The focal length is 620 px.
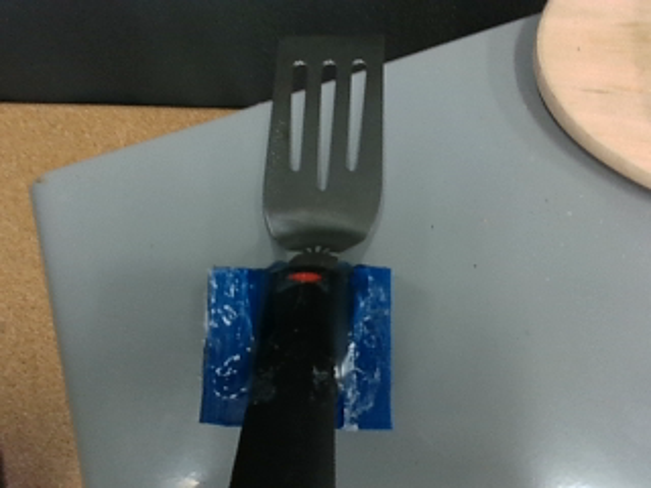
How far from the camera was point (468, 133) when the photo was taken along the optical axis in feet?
0.757

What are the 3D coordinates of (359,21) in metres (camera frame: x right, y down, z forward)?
(0.016, -0.156, 0.439)

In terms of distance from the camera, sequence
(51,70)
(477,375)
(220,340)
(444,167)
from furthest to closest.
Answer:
(51,70)
(444,167)
(477,375)
(220,340)

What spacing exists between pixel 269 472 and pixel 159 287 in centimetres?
9.9

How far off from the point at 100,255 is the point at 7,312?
12.16 inches

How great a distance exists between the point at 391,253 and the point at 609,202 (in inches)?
3.05

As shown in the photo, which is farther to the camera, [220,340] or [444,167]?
[444,167]

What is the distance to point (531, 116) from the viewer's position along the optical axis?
0.759 ft

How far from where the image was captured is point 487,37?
0.806 feet

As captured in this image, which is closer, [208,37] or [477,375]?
[477,375]

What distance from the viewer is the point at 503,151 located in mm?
227

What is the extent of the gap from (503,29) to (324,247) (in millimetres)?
116

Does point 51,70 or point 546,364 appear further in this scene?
point 51,70

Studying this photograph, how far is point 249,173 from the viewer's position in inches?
9.03

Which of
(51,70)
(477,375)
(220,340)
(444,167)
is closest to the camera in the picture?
(220,340)

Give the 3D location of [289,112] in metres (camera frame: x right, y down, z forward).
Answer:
(-0.018, -0.049, 0.236)

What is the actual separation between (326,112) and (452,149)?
50 mm

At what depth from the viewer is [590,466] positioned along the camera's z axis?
0.190 m

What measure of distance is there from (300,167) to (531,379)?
10.7 centimetres

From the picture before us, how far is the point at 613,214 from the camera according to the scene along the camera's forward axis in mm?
216

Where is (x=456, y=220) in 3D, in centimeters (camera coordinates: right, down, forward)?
(4.2, -0.8, 21.9)

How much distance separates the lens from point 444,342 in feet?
0.670

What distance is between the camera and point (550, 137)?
0.747ft
